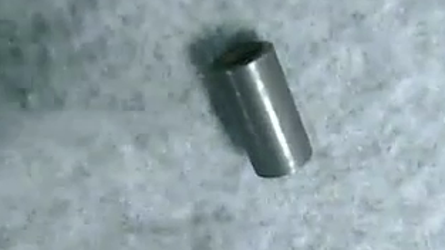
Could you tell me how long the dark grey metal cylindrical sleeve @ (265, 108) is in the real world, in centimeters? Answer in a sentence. Taking its longest dimension, the dark grey metal cylindrical sleeve @ (265, 108) measures about 3.7 cm.
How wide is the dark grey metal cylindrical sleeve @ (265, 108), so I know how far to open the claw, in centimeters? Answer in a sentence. The true width of the dark grey metal cylindrical sleeve @ (265, 108) is 1.5 cm.
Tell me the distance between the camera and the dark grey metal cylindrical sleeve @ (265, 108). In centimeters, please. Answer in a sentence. Seen from the camera, the dark grey metal cylindrical sleeve @ (265, 108) lies at a depth of 16.7 cm.
